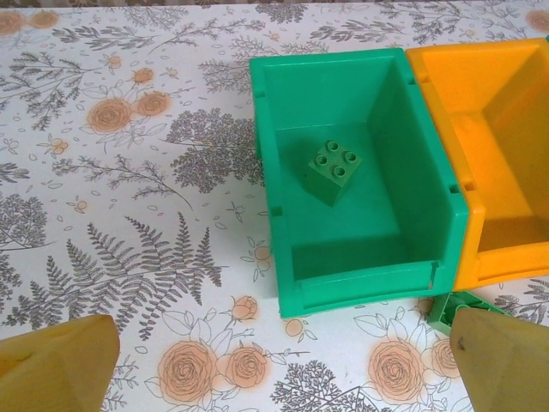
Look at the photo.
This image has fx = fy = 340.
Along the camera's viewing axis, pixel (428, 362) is 23.9 cm out.
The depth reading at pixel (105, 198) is 28.2 cm.
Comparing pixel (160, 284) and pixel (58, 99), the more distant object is pixel (58, 99).
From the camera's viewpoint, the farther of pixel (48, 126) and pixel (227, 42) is pixel (227, 42).
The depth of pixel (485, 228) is 27.8 cm.
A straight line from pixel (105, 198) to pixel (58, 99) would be 12.5 cm long.
